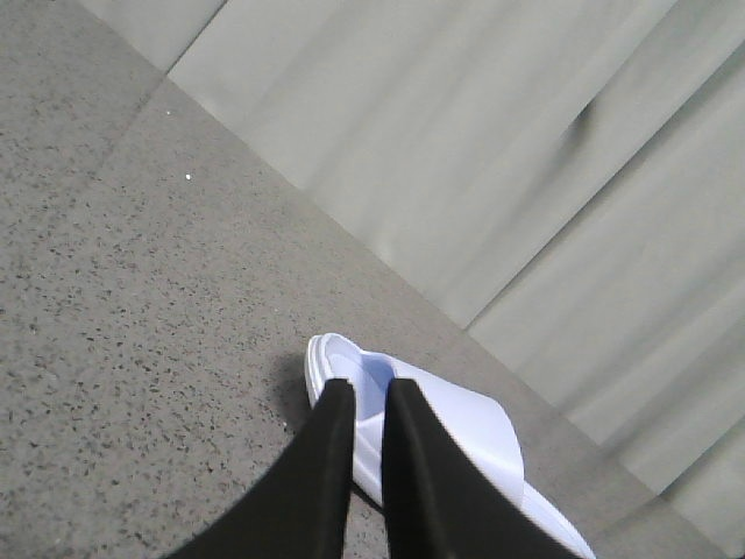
(1) Which way should the end effector shift to line up with the slipper at pixel (472, 418), left or right?
Solution: right
(2) Estimate how much forward motion is left before the fingertips draw level with the slipper at pixel (472, 418). Measure in cm.
Solution: 16.9
